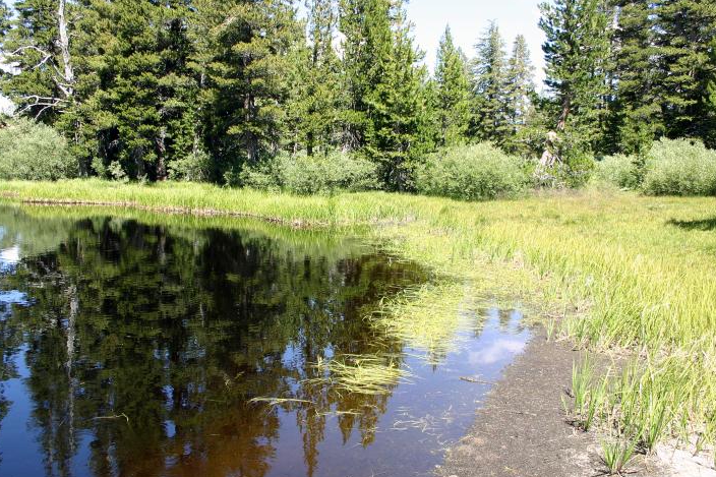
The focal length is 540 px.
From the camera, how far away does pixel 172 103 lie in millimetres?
38548

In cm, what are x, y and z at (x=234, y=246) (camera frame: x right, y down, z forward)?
(-465, 31, 2034)

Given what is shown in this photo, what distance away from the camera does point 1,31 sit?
4428cm

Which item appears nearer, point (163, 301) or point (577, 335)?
point (577, 335)

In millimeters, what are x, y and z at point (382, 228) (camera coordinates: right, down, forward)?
(1115, -448, 24085)

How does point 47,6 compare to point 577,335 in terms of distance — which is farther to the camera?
point 47,6

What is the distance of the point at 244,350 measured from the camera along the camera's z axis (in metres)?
9.17

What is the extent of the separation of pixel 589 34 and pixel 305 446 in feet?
118

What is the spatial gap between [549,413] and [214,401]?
14.0 feet

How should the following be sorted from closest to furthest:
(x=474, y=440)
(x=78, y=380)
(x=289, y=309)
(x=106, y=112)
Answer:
(x=474, y=440)
(x=78, y=380)
(x=289, y=309)
(x=106, y=112)

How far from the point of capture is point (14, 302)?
38.9ft

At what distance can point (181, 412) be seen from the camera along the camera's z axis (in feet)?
22.4

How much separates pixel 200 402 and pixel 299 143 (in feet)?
112

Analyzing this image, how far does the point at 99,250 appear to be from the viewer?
61.5 feet

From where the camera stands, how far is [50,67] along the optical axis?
1707 inches

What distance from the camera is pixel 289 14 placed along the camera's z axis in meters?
33.2

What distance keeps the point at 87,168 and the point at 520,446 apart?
4702 cm

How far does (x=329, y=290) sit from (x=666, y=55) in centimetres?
4516

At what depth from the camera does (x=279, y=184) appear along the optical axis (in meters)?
34.7

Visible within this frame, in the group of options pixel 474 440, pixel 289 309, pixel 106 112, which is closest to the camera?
pixel 474 440

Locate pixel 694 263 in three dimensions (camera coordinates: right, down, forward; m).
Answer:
(8.02, 0.61, 12.83)

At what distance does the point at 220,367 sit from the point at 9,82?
4455 cm

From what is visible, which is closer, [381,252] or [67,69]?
[381,252]
